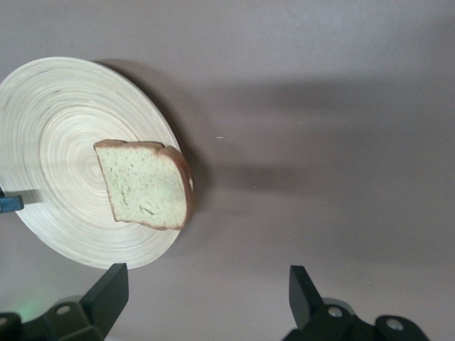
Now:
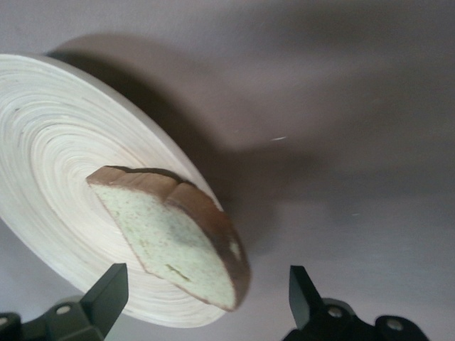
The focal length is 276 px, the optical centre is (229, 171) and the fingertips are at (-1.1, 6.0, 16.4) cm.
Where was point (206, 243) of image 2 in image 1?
[177, 177]
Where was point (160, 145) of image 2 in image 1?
[159, 124]
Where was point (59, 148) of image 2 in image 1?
[74, 122]
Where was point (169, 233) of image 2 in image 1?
[152, 175]
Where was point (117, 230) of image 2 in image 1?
[97, 191]
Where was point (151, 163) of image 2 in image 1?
[144, 137]
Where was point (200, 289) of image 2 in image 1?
[161, 217]
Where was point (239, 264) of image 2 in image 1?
[192, 193]
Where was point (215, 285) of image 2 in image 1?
[174, 209]
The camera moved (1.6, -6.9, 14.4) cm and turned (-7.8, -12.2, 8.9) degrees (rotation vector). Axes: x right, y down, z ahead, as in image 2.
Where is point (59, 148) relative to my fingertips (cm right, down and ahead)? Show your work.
Same point in image 1: (74, 122)
Lens distortion: small
With the camera's turn undone = (74, 122) rotated by (7.8, 12.2, -8.9) degrees = (133, 107)
Shift in x = 133 - 59 = 74 px
Pixels from centre = 133 - 229 = -96 px
Depth = (focal length * move right - pixels from centre * move ahead) / shift = (276 * 1.6 - (-96) * 14.4) / 74 = (441.6 - (-1382.4)) / 74 = 1824 / 74 = 24.6 cm
Right of the camera: about -15.3 cm
Down from the camera: about -2.1 cm
From the fingertips = (right, down, depth) - fingertips = (-15.3, -2.1, 24.6) - (-1.1, 6.0, 16.4) = (-14.2, -8.1, 8.2) cm
Would the fingertips close on that exact spot? no
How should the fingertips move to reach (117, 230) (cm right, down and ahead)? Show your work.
Same point in image 1: (97, 191)
Lens distortion: small
With the camera's turn undone = (97, 191) rotated by (7.8, 12.2, -8.9) degrees = (165, 168)
Shift in y = 168 - 230 = -62 px
Pixels from centre = 168 - 171 = -3 px
Depth = (focal length * move down - pixels from centre * move ahead) / shift = (276 * (-6.9) - (-3) * 14.4) / (-62) = (-1904.4 - (-43.2)) / (-62) = -1861.2 / (-62) = 30.0 cm
Right of the camera = (x - centre x) * depth / focal length = (117 - 229) * 30.0 / 276 = -12.2 cm
Down from the camera = (y - centre y) * depth / focal length = (230 - 171) * 30.0 / 276 = 6.4 cm
From the fingertips = (right, down, depth) - fingertips = (-12.2, 6.4, 30.0) - (-1.1, 6.0, 16.4) = (-11.1, 0.4, 13.6) cm
Would the fingertips close on that exact spot? no
